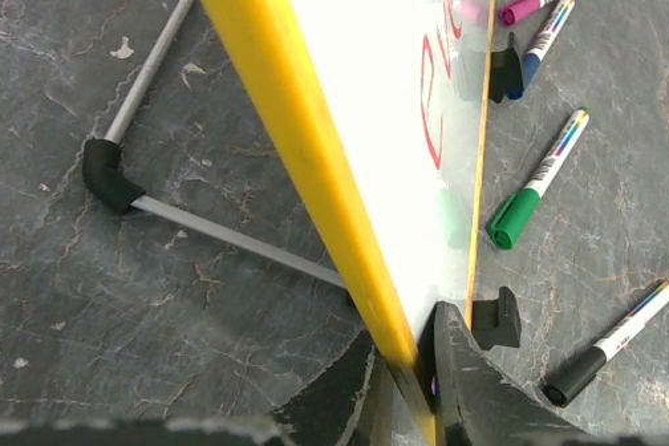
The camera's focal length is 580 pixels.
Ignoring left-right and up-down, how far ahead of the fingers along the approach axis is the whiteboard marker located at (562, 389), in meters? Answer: The approach-axis offset between the TCP and the whiteboard marker located at (562, 389) is 0.033 m.
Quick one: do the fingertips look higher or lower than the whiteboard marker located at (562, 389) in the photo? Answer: In the photo, the fingertips appear higher than the whiteboard marker located at (562, 389).
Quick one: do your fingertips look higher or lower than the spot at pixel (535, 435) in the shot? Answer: The fingertips are higher in the shot.
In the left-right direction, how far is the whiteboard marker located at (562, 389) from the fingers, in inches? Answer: The TCP must translate sideways to align with the whiteboard marker located at (562, 389), by 2.6 in right.
